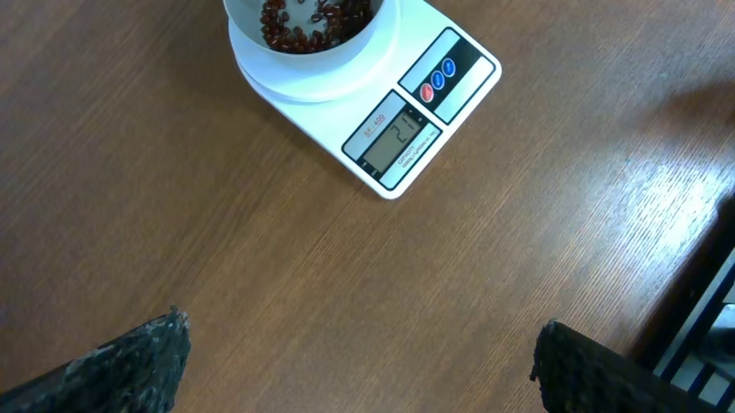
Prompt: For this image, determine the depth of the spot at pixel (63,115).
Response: Approx. 354 millimeters

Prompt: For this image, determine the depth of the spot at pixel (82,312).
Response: Approx. 324 millimeters

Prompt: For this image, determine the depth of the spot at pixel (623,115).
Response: Approx. 319 millimeters

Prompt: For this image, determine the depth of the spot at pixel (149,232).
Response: Approx. 331 millimeters

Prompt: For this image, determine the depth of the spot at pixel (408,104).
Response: Approx. 312 millimeters

